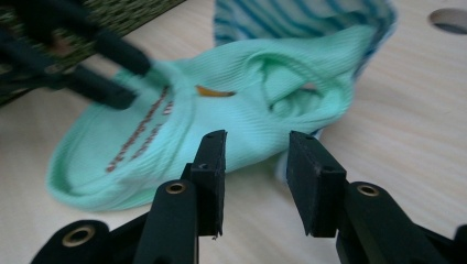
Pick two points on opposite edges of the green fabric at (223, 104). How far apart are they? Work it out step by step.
Physical span ~ 24.6 cm
Edge pixels: (50, 168), (364, 52)
Apparent span = sqrt((364 - 50)**2 + (168 - 52)**2) = 335 px
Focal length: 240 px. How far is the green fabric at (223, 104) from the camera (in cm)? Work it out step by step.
Depth = focal length * physical span / apparent span = 240 * 24.6 / 335 = 17.6 cm
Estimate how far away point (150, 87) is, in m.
0.222
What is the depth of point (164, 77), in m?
0.204
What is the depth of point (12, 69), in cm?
14.3
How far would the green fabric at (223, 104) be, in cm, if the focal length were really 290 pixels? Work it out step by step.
Depth = focal length * physical span / apparent span = 290 * 24.6 / 335 = 21.3 cm
